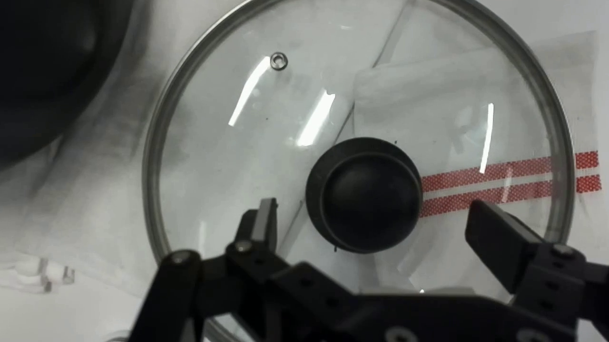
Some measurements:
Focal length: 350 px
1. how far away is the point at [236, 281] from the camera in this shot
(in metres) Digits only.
0.11
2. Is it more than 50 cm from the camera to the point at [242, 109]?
No.
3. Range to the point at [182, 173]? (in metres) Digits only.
0.22
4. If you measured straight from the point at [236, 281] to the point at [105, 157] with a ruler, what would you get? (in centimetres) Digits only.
15
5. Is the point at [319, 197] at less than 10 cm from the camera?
No.
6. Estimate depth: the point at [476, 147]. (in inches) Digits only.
9
